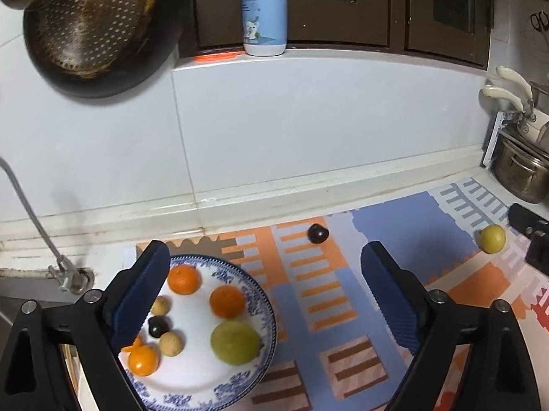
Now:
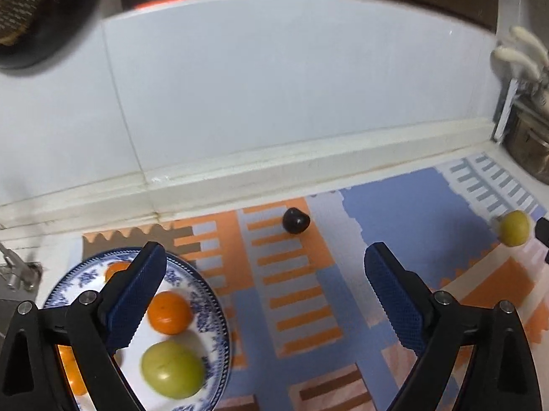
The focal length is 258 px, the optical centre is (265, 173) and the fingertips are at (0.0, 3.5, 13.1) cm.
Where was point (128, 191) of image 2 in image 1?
[180, 208]
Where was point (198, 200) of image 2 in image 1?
[238, 218]
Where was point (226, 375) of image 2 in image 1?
[274, 345]
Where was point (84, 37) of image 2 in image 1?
[154, 79]
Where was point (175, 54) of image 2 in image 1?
[230, 102]
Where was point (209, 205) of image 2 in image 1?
[246, 222]
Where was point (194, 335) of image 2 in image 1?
[247, 318]
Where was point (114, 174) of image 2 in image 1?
[168, 195]
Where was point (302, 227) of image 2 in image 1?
[322, 238]
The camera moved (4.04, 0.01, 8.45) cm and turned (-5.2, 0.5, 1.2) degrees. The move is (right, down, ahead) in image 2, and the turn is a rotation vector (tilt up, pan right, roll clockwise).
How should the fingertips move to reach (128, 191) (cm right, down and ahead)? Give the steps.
Match in image 1: (180, 208)
Lens distortion: too large to triangulate
Depth ≈ 28.9 cm
Right of the camera ≈ -17.0 cm
Down from the camera ≈ 2.3 cm
From the fingertips = (right, down, depth) − fingertips = (-17.0, 2.3, 28.9) − (0.0, 3.5, 13.1) = (-17.0, -1.2, 15.8) cm
Between the fingers? no
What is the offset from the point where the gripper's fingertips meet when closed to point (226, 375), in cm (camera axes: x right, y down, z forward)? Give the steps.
Match in image 1: (274, 345)
Lens distortion: too large to triangulate
Depth ≈ 15.0 cm
Right of the camera ≈ -2.9 cm
Down from the camera ≈ 15.5 cm
From the fingertips = (right, down, depth) − fingertips = (-2.9, 15.5, 15.0) − (0.0, 3.5, 13.1) = (-2.9, 12.0, 1.9) cm
Between the fingers? no
